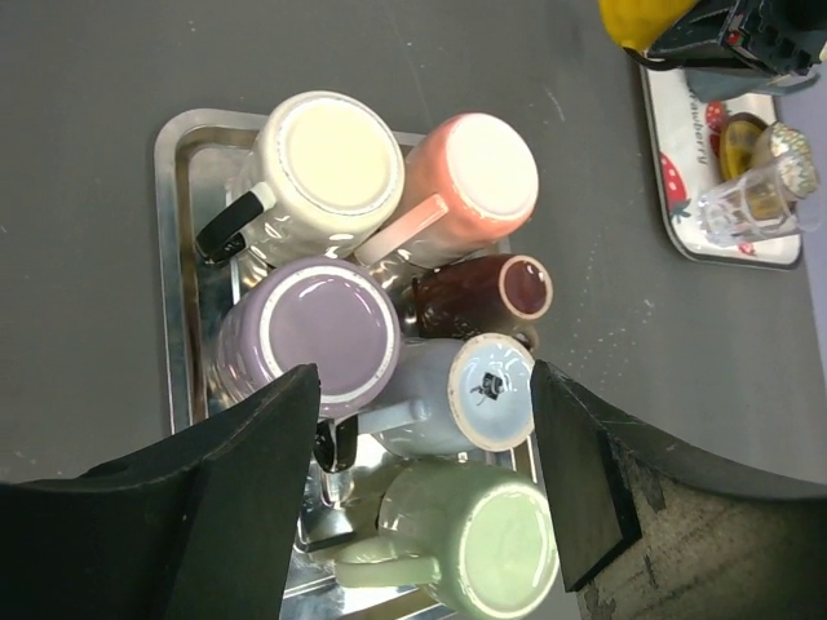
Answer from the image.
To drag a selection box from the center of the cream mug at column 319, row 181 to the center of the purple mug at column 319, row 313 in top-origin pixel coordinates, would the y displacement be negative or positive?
positive
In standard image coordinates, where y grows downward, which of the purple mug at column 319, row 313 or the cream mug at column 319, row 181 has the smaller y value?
the cream mug
